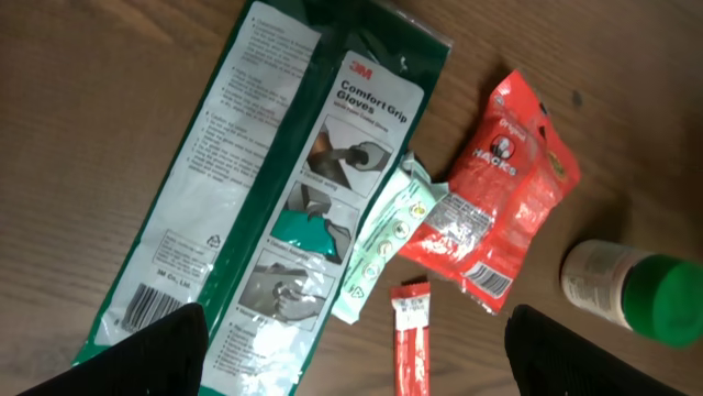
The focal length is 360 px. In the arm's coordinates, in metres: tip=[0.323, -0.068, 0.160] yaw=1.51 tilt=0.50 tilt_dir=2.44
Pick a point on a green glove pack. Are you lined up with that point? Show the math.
Green glove pack: pixel (313, 103)
Where the gripper would land: (284, 237)
Offset right in the image ~ 0.020 m
Offset up in the image ~ 0.085 m
Image right, in the arm's axes = (cos(yaw), sin(yaw)) = (cos(1.51), sin(1.51)) = (0.061, 0.998)
Image up, in the arm's axes = (-sin(yaw), cos(yaw)) = (-0.998, 0.061)
Move = offset right * image right + offset up * image up = 0.020 * (0.061, 0.998) + 0.085 * (-0.998, 0.061) = (-0.084, 0.025) m
Goal = tip + move = (0.323, -0.068) + (-0.084, 0.025) = (0.239, -0.043) m
Distance to move = sqrt((-0.084)**2 + 0.025**2) = 0.088 m
Lined up (within 0.02 m)? 0.088 >= 0.02, so no
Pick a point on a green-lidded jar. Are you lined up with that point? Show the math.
Green-lidded jar: pixel (638, 286)
Where the gripper would land: (284, 237)
Offset right in the image ~ 0.259 m
Offset up in the image ~ -0.042 m
Image right, in the arm's axes = (cos(yaw), sin(yaw)) = (cos(1.51), sin(1.51)) = (0.061, 0.998)
Image up, in the arm's axes = (-sin(yaw), cos(yaw)) = (-0.998, 0.061)
Move = offset right * image right + offset up * image up = 0.259 * (0.061, 0.998) + (-0.042) * (-0.998, 0.061) = (0.058, 0.256) m
Goal = tip + move = (0.323, -0.068) + (0.058, 0.256) = (0.381, 0.188) m
Distance to move = sqrt(0.058**2 + 0.256**2) = 0.262 m
Lined up (within 0.02 m)? 0.262 >= 0.02, so no
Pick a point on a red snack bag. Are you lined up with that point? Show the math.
Red snack bag: pixel (516, 174)
Where the gripper would land: (284, 237)
Offset right in the image ~ 0.168 m
Offset up in the image ~ 0.041 m
Image right, in the arm's axes = (cos(yaw), sin(yaw)) = (cos(1.51), sin(1.51)) = (0.061, 0.998)
Image up, in the arm's axes = (-sin(yaw), cos(yaw)) = (-0.998, 0.061)
Move = offset right * image right + offset up * image up = 0.168 * (0.061, 0.998) + 0.041 * (-0.998, 0.061) = (-0.031, 0.170) m
Goal = tip + move = (0.323, -0.068) + (-0.031, 0.170) = (0.292, 0.102) m
Distance to move = sqrt((-0.031)**2 + 0.170**2) = 0.173 m
Lined up (within 0.02 m)? 0.173 >= 0.02, so no
